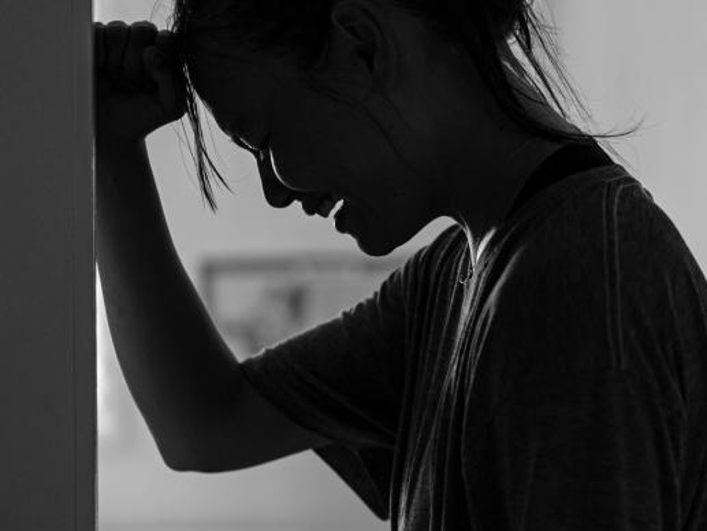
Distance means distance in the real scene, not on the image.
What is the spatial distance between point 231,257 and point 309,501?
641mm

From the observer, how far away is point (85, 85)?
68cm

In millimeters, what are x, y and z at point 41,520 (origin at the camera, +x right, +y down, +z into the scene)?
(-142, 116, 691)

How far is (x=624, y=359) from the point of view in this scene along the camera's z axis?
0.67 metres

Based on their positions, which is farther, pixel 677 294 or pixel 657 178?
pixel 657 178

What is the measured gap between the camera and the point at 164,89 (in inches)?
31.7

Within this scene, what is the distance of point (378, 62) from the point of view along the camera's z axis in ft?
2.46

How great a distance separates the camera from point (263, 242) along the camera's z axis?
3.75 m

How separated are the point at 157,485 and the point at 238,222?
68 cm

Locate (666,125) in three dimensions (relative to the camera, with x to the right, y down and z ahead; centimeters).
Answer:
(53, -24, 245)

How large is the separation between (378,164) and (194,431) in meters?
0.27

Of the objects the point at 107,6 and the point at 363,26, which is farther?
the point at 107,6

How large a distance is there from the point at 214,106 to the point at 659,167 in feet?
6.14

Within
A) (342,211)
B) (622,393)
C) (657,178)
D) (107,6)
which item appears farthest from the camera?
(107,6)

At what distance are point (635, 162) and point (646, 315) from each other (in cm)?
206

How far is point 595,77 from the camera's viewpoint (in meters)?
3.04

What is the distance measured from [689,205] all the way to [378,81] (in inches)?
65.9

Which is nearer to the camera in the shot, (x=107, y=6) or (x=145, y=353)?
(x=145, y=353)

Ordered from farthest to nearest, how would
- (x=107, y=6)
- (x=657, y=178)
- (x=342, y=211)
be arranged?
(x=107, y=6) > (x=657, y=178) > (x=342, y=211)

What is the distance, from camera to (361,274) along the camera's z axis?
3705 mm

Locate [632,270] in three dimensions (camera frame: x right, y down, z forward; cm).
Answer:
(13, 0, 69)

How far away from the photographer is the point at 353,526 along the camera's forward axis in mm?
3752

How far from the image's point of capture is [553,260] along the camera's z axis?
696 millimetres
